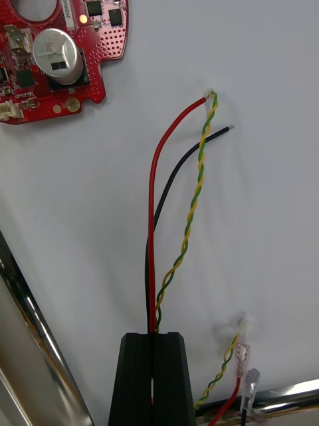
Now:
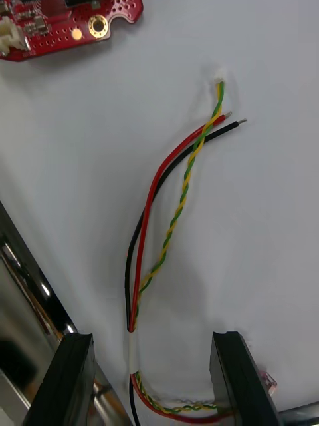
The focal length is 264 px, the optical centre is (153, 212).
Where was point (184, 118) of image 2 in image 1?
[134, 169]
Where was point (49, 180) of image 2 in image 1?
[32, 206]
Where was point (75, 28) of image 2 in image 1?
[56, 105]
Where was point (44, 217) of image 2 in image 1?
[27, 232]
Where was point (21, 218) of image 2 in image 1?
[9, 232]
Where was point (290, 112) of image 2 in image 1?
[211, 171]
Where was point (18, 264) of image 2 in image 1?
[3, 267]
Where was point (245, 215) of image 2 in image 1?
[178, 243]
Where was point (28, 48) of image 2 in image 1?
[22, 116]
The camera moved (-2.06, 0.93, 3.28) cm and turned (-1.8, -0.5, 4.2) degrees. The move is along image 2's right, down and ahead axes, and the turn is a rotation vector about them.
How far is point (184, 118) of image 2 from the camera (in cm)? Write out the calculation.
In image 1: (134, 169)
Lens distortion: small
Corrected for the turn = (134, 169) rotated by (1.8, 0.5, -4.2) degrees = (133, 162)
Disparity in x = 133 − 184 = -51 px
Pixels from centre = 133 − 153 = -20 px
Depth = (focal length × move right − pixels from centre × move ahead) ÷ disparity = (264 × (-2.06) − (-20) × 3.28) ÷ (-51) = (-543.84 − (-65.6)) ÷ (-51) = -478.24 ÷ (-51) = 9.4 cm
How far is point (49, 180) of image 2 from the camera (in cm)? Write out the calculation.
In image 1: (32, 206)
Lens distortion: small
Corrected for the turn = (32, 206) rotated by (1.8, 0.5, -4.2) degrees = (34, 207)
Disparity in y = 207 − 180 = 27 px
Pixels from centre = 207 − 212 = -5 px
Depth = (focal length × move down − pixels from centre × move ahead) ÷ disparity = (264 × 0.93 − (-5) × 3.28) ÷ 27 = (245.52 − (-16.4)) ÷ 27 = 261.92 ÷ 27 = 9.7 cm
